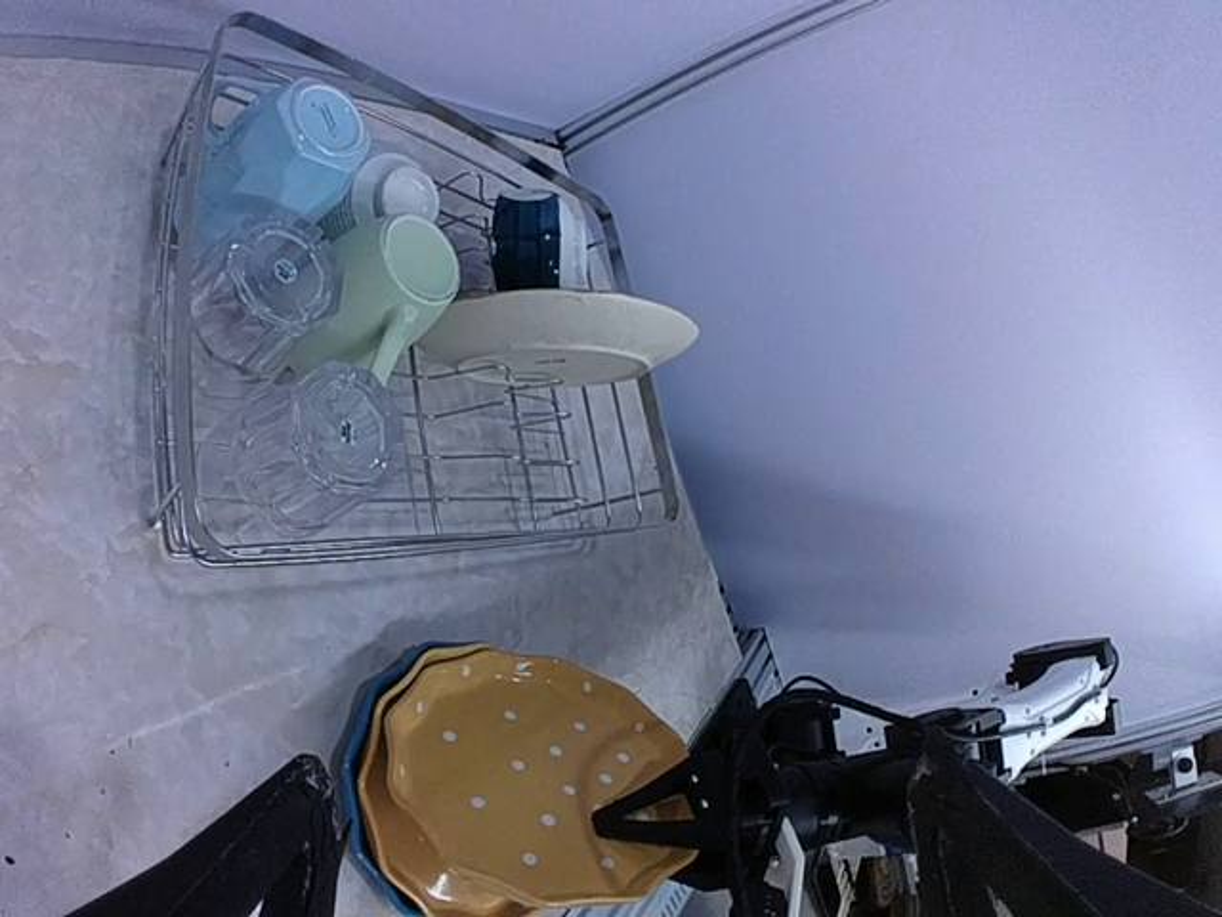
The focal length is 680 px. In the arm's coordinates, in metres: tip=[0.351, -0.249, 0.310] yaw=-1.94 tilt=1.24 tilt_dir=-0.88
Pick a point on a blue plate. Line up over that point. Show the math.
Blue plate: at (359, 747)
Going straight down, the gripper lands at: (114, 746)
Gap right in the image: about 0.137 m
Gap up in the image: about 0.026 m
Image right, in the arm's axes = (cos(yaw), sin(yaw)) = (cos(-1.94), sin(-1.94)) = (-0.361, -0.933)
Image up, in the arm's axes = (-sin(yaw), cos(yaw)) = (0.933, -0.361)
Move = gap right * image right + gap up * image up = 0.137 * (-0.361, -0.933) + 0.026 * (0.933, -0.361) = (-0.025, -0.137) m
New position = tip + move = (0.351, -0.249) + (-0.025, -0.137) = (0.326, -0.386) m
Length of the move = sqrt((-0.025)^2 + (-0.137)^2) = 0.139 m
Already lined up (within 0.02 m)? 0.139 >= 0.02, so no
